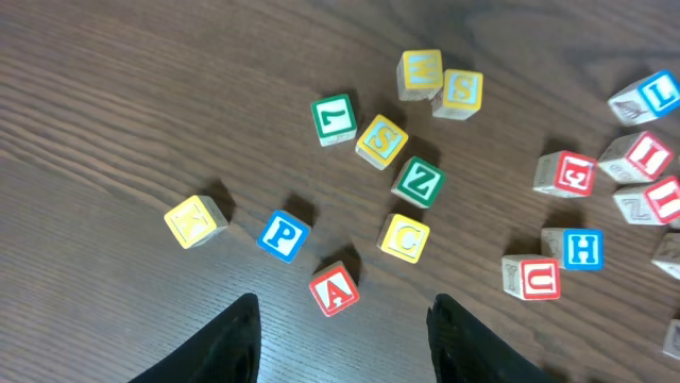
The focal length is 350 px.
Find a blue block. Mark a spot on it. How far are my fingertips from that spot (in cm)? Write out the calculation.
Where the fingertips would meet: at (338, 314), depth ≈ 9.5 cm
Blue block: at (287, 230), depth ≈ 26.0 cm
Ahead = object depth - fingertip depth = 26.0 - 9.5 = 16.5 cm
Right of the fingertips ≈ -4.0 cm
Down from the fingertips ≈ -0.5 cm
Total distance = √(ahead² + right² + down²) = √(16.5² + (-4.0)² + (-0.5)²) = 17.0 cm
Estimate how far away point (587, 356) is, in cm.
28.8
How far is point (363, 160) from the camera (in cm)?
29.5
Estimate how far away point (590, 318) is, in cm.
29.0
